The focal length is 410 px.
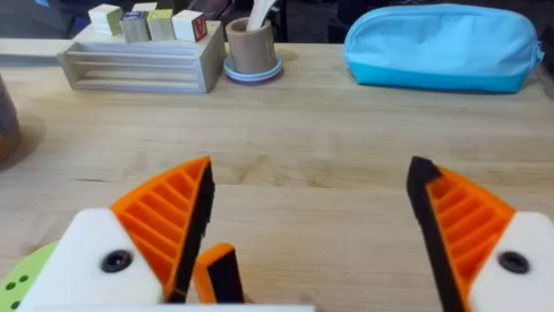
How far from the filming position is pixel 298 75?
1.856 feet

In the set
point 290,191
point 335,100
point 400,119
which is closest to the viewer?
point 290,191

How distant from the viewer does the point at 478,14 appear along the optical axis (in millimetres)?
470

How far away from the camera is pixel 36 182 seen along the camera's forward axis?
0.428 m

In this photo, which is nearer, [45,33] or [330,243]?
[330,243]

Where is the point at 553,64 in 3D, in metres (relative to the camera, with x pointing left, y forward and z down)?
(-0.358, 0.510, -0.119)

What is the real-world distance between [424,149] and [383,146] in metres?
0.043

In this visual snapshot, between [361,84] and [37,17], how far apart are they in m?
3.365

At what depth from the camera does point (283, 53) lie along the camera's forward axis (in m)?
0.615

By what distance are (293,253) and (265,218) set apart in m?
0.046

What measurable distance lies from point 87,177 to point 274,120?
205 mm

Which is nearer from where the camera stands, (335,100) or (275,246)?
(275,246)

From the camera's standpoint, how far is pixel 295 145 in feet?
1.475

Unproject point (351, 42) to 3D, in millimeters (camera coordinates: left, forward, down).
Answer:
(-97, 529, -147)

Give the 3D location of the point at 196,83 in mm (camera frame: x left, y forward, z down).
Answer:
(102, 536, -93)

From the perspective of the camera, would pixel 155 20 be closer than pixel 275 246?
No

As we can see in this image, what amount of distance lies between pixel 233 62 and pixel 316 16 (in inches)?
102.91

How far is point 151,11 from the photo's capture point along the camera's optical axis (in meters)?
0.546

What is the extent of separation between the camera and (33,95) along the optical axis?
557 millimetres

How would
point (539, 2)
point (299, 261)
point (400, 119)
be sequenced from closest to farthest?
1. point (299, 261)
2. point (400, 119)
3. point (539, 2)

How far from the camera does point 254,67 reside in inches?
21.23

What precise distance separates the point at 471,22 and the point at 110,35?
458 mm

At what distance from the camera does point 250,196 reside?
15.57 inches
